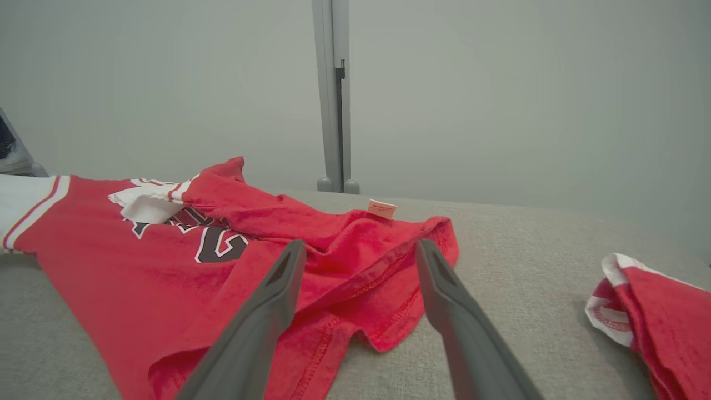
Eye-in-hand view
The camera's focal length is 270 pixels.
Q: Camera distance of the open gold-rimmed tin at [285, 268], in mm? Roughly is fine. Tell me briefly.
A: This image doesn't seem to have an open gold-rimmed tin in it.
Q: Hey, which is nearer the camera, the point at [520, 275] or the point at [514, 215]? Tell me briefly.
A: The point at [520, 275] is closer.
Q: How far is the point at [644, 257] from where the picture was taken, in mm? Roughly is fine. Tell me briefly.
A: About 264 mm from the camera.
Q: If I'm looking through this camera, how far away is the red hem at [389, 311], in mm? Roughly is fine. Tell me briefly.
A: It's 195 mm away.
